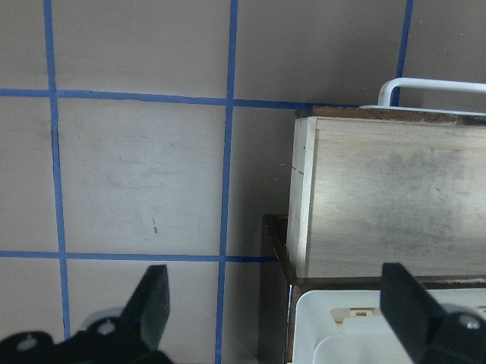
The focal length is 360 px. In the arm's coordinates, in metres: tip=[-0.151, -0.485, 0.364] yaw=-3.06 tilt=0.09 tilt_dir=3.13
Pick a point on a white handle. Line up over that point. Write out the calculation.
White handle: at (399, 83)
Where the gripper would land: (240, 154)
Error right in the image ≈ 0.154 m
Error up in the image ≈ 0.089 m
Image right, in the arm's axes = (cos(yaw), sin(yaw)) = (cos(-3.06), sin(-3.06)) = (-0.997, -0.082)
Image up, in the arm's axes = (-sin(yaw), cos(yaw)) = (0.082, -0.997)
Move = error right × image right + error up × image up = 0.154 × (-0.997, -0.082) + 0.089 × (0.082, -0.997) = (-0.146, -0.101) m
Target = tip + move = (-0.151, -0.485) + (-0.146, -0.101) = (-0.297, -0.586) m
Length of the move = √((-0.146)² + (-0.101)²) = 0.178 m
Lined up already (within 0.02 m)? 0.178 ≥ 0.02, so no
